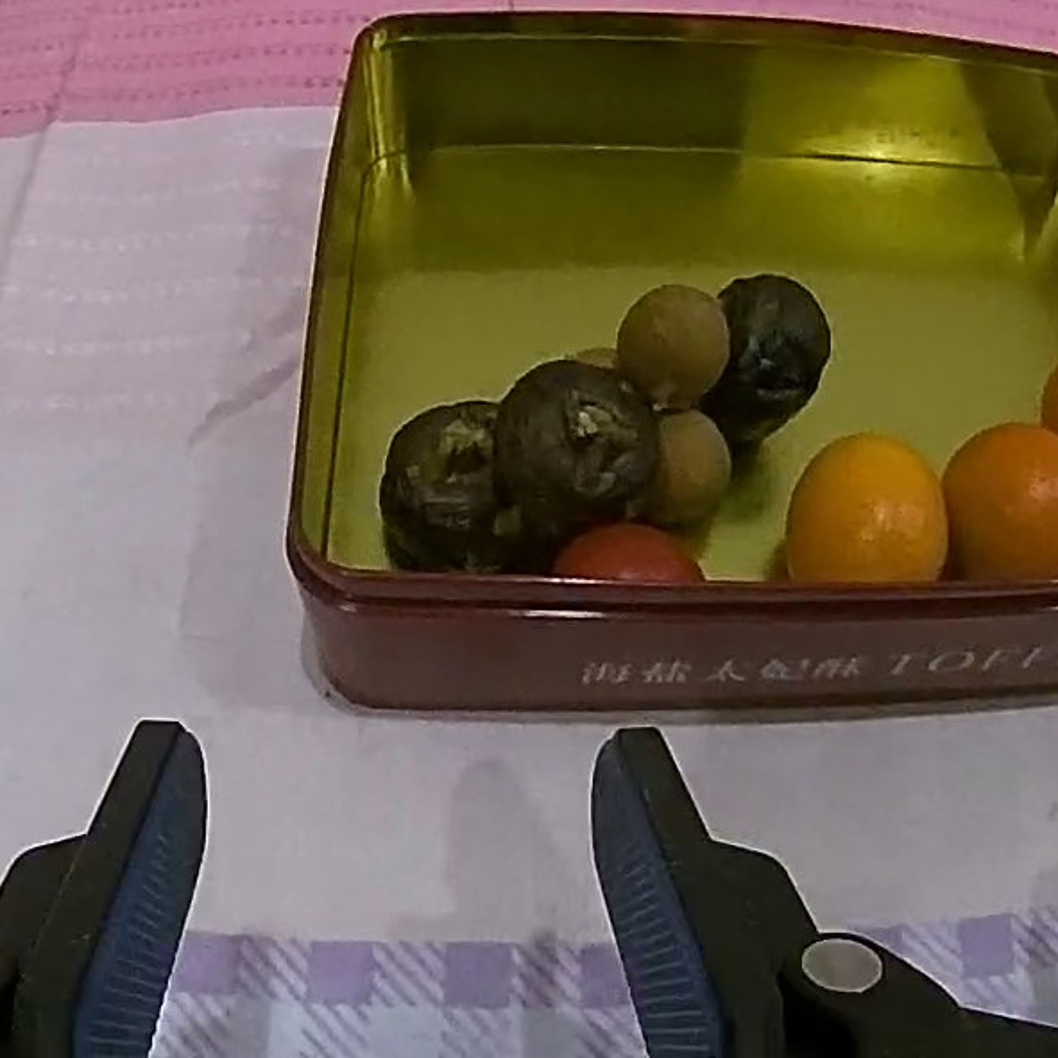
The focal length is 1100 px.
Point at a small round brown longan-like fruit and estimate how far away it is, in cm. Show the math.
Position in the image: (670, 341)
Opposite edges: (635, 302), (715, 382)
Apparent size = sqrt((715 - 635)^2 + (382 - 302)^2) = 113 px
Real size ≈ 2.4 cm
Depth = focal length * real size / apparent size = 1100 * 2.4 / 113 = 23.4 cm
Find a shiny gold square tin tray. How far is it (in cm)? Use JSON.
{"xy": [989, 210], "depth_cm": 29.6}
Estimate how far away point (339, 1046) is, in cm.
18.3
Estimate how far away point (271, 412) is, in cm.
26.8
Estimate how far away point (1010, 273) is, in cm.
28.1
